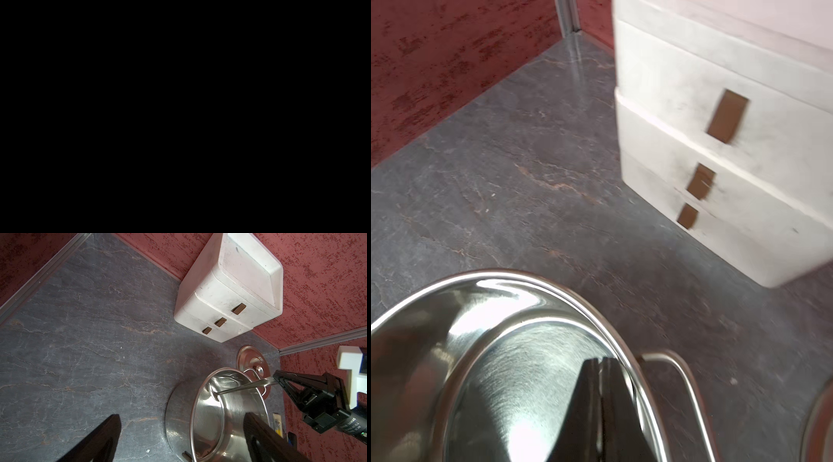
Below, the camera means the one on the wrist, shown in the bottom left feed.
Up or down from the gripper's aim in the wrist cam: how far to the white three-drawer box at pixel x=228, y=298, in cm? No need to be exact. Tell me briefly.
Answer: Jog 4 centimeters up.
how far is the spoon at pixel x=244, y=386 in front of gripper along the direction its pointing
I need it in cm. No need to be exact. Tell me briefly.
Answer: Approx. 22 centimeters.
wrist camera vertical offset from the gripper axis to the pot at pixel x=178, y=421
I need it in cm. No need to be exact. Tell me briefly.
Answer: Estimate: 20 centimeters down.
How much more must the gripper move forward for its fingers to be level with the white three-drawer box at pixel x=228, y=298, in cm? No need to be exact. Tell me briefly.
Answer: Around 32 centimeters to go.
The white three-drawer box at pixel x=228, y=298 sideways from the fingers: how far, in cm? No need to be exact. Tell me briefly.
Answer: It's 13 centimeters right.
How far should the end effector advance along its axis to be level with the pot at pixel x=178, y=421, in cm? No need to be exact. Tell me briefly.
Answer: Estimated 14 centimeters.
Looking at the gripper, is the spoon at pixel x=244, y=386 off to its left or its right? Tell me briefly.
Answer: That's right.
